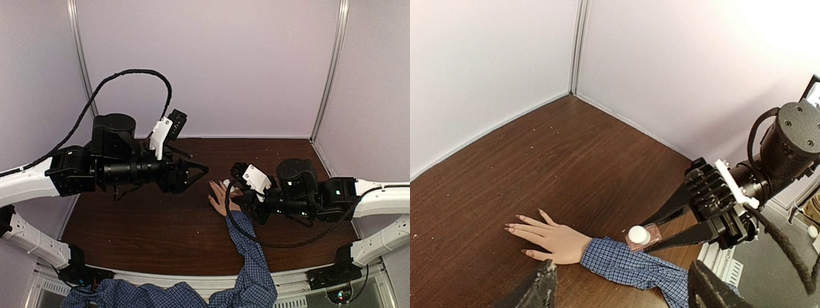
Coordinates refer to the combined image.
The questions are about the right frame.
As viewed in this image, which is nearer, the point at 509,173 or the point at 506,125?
the point at 509,173

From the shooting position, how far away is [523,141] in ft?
2.020

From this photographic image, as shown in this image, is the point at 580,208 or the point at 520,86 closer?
the point at 580,208

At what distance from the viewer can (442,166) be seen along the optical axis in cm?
47.8

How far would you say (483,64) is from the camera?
1.651 ft

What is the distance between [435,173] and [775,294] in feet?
3.216

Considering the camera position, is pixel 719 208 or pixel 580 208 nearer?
pixel 719 208

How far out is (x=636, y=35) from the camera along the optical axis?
2.105 ft

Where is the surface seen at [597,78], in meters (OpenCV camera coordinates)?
(-0.094, -0.328, 0.823)

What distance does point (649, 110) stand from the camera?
763mm

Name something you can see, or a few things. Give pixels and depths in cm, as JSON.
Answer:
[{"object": "dark wooden table", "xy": [570, 154], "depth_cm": 61.8}, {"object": "nails", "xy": [507, 229], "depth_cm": 37.9}]

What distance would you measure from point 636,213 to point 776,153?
15.33 inches

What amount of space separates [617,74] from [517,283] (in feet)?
2.383

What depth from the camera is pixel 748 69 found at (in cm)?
50.2

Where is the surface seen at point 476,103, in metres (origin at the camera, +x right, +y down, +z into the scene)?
(-0.443, -0.173, 0.546)

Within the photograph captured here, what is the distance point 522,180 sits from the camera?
516 millimetres

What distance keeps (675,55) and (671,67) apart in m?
0.043

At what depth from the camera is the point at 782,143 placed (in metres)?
0.155
